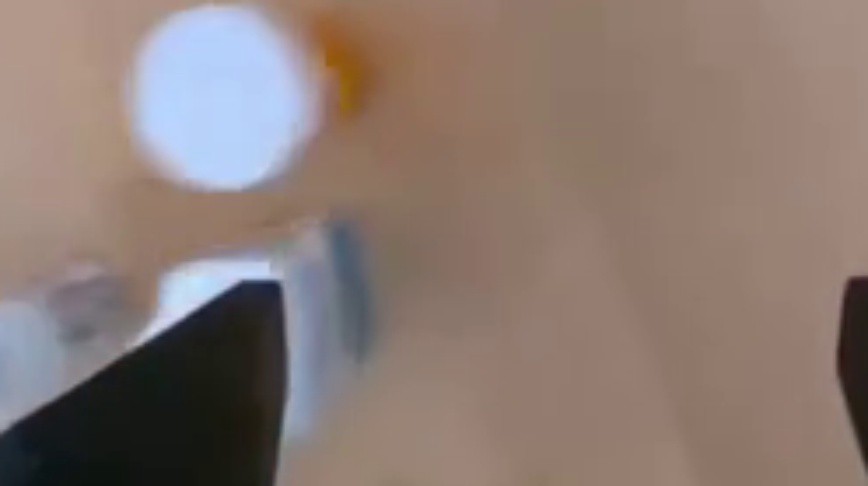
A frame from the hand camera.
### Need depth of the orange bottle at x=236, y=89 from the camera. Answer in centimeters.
27.0 cm.

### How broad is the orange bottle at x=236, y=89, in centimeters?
4.4 cm.

